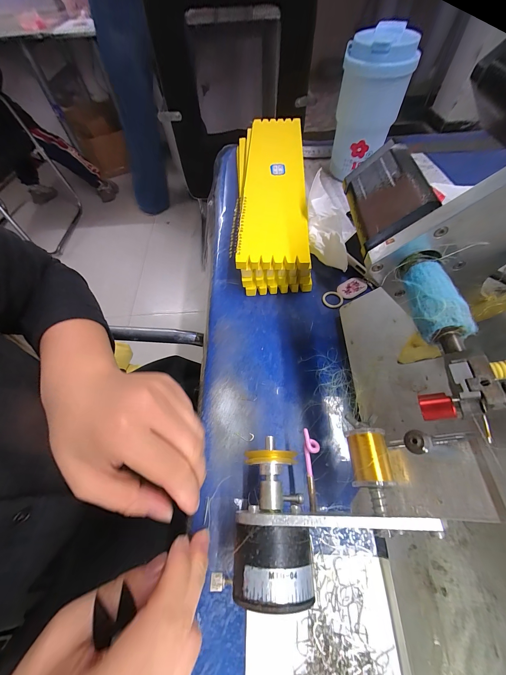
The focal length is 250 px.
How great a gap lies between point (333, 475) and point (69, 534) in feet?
0.703

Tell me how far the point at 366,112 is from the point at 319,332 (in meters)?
0.307

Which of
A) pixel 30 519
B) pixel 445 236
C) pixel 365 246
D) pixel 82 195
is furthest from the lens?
pixel 82 195

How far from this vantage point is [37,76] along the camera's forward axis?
1132 millimetres

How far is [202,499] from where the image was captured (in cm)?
20.6

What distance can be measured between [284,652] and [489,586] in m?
0.129

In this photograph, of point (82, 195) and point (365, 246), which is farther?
point (82, 195)

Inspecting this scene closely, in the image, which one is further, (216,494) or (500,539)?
(216,494)

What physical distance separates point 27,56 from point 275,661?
6.508 feet

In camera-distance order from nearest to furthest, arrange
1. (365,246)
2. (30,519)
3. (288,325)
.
(365,246) < (30,519) < (288,325)

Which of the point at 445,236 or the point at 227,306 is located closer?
the point at 445,236

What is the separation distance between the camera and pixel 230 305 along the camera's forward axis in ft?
1.013

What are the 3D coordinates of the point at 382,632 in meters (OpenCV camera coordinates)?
(0.084, 0.191, 0.165)

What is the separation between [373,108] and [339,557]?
0.490 m

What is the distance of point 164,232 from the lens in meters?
1.502

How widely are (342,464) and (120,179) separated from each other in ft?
6.336

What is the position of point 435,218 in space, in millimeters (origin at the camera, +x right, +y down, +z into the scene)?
(87, -57, 122)

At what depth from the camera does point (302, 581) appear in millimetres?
136

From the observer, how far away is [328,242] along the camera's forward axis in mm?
306

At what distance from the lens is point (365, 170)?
177mm

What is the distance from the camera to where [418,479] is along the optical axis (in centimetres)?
14.7

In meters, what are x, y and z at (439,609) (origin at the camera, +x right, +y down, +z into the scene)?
(0.109, 0.158, 0.148)

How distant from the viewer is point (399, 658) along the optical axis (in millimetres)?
159
